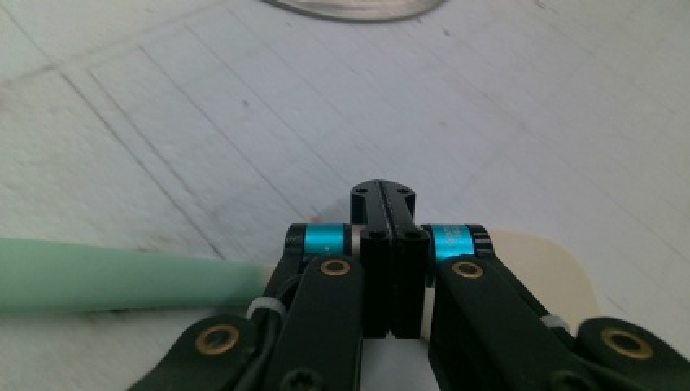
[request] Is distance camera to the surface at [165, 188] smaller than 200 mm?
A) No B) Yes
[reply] B)
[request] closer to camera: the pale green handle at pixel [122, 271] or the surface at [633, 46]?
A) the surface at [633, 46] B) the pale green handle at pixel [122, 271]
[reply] B)
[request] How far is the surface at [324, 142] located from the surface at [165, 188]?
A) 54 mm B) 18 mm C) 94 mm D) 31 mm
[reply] A)
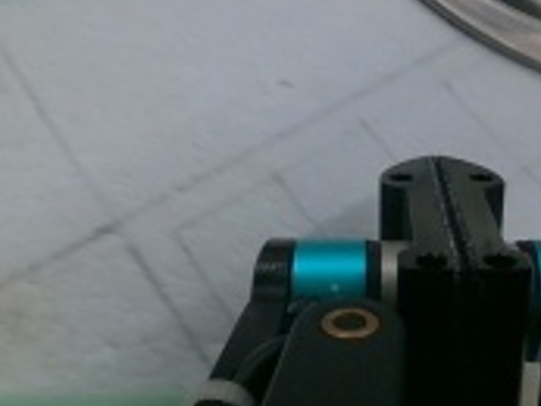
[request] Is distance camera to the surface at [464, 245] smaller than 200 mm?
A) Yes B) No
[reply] A)
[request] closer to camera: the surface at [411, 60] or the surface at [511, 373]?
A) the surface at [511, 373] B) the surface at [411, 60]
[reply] A)
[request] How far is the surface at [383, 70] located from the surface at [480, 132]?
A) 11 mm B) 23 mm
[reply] B)
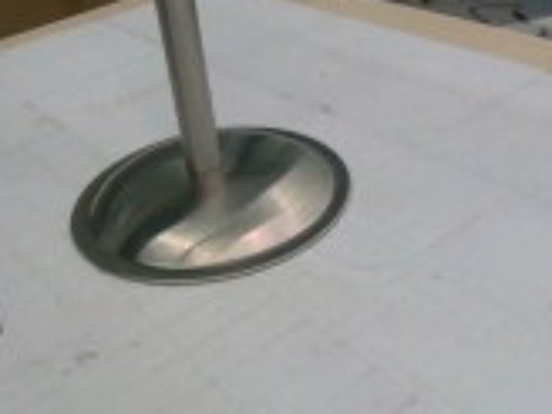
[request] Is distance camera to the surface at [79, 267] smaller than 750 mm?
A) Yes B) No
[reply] A)
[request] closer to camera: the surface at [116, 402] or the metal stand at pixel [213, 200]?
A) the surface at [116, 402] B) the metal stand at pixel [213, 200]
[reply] A)
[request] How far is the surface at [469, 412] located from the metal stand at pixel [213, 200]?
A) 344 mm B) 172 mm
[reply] B)
